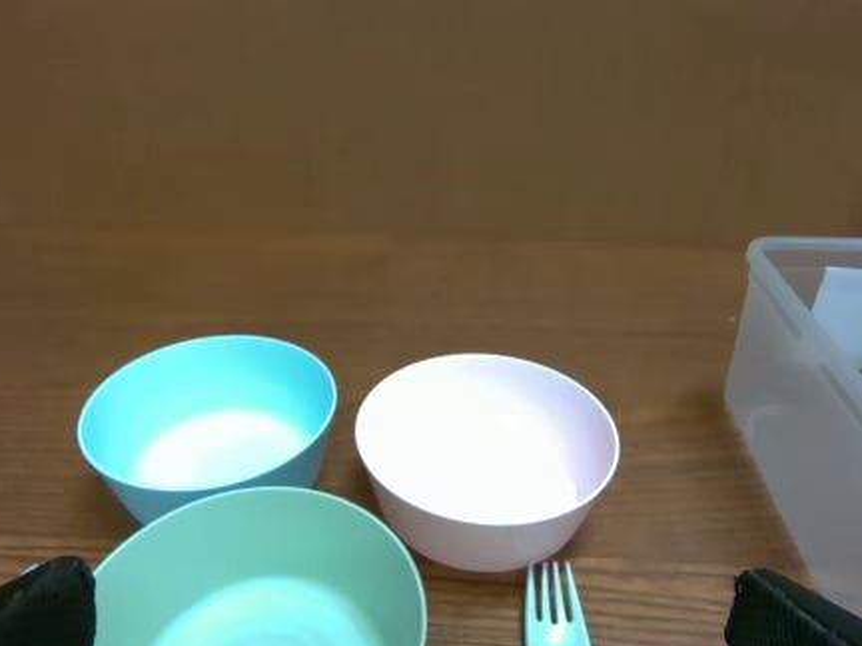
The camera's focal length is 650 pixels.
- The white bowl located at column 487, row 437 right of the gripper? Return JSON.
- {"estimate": true}
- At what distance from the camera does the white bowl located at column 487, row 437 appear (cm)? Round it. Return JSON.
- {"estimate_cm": 34}
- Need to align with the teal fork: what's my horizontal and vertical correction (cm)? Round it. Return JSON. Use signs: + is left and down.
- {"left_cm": -6, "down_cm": 13}
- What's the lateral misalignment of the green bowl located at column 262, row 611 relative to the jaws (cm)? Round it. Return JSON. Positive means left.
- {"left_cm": 6}
